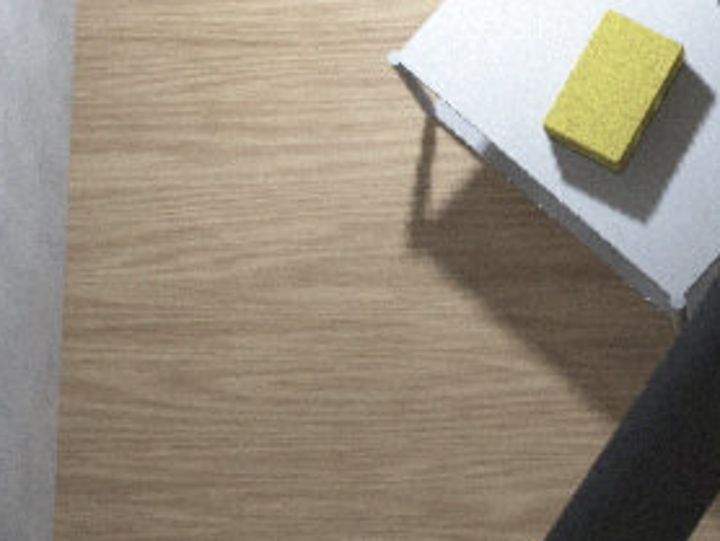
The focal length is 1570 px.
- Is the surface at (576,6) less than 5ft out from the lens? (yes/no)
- Yes.
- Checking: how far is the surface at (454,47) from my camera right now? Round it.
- 4ft.
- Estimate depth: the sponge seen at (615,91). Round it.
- 4ft.
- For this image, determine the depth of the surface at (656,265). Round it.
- 4ft.
